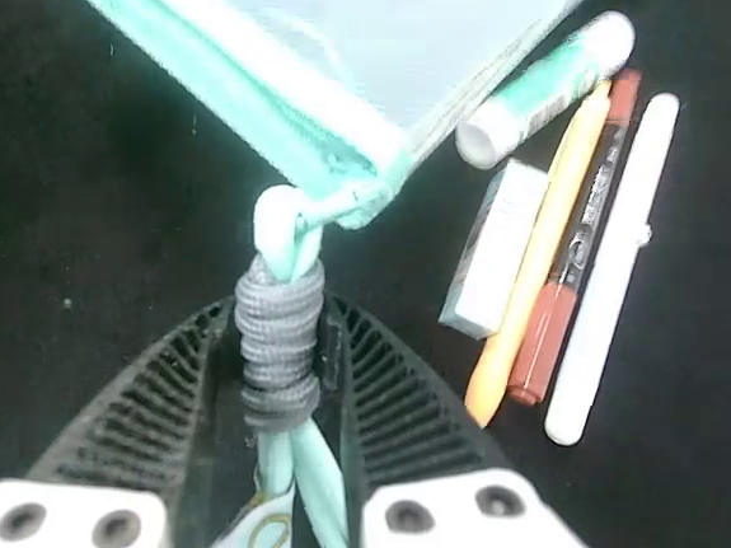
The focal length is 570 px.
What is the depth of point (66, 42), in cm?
20.7
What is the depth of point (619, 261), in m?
0.20
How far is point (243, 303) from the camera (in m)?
0.12
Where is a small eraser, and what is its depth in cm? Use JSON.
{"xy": [492, 249], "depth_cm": 19.5}
